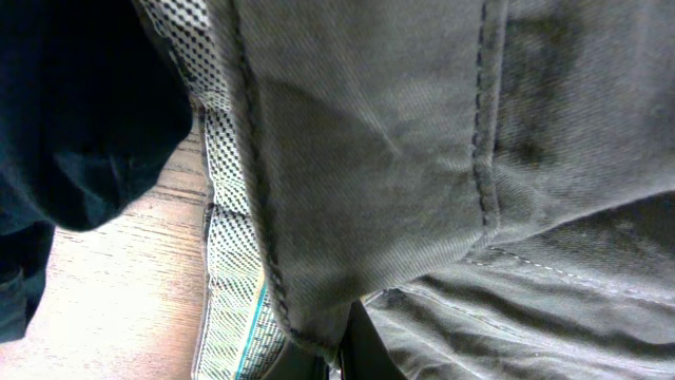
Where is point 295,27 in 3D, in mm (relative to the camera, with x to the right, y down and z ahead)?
(-9, -32, 68)

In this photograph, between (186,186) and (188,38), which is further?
(186,186)

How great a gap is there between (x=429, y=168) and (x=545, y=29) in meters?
0.040

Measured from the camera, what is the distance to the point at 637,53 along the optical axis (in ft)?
0.248

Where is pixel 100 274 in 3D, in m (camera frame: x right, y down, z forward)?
(-0.089, 0.032, 0.127)

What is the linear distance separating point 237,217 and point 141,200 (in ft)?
0.097

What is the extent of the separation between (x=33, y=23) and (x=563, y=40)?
0.099 metres

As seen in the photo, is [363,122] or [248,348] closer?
[363,122]

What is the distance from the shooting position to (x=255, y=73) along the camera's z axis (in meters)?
0.071

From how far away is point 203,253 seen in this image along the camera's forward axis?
0.377 ft

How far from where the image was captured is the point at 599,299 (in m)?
0.127

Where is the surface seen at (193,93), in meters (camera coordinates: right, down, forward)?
(-0.033, -0.022, 0.078)

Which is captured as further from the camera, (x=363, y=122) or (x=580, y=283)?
(x=580, y=283)

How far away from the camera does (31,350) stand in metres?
0.171

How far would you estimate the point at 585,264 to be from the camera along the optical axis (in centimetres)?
11.1

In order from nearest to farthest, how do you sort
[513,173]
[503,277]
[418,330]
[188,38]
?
[188,38] → [513,173] → [503,277] → [418,330]

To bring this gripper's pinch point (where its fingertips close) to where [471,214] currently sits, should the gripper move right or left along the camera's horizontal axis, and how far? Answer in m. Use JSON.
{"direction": "right", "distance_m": 0.039}

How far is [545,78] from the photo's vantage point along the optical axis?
0.080m

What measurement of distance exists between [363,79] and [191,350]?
15.4 cm

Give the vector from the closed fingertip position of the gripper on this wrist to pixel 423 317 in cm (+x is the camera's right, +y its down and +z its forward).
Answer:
(3.5, 1.7, 4.1)

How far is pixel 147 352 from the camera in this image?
16.6 cm

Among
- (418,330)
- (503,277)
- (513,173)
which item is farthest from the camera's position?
(418,330)

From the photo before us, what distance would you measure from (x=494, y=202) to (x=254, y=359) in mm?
113

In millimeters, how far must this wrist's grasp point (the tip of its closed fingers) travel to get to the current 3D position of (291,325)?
19

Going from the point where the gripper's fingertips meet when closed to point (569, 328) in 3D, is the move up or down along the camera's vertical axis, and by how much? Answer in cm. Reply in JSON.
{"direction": "down", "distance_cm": 2.3}

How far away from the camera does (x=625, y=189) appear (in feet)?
0.308
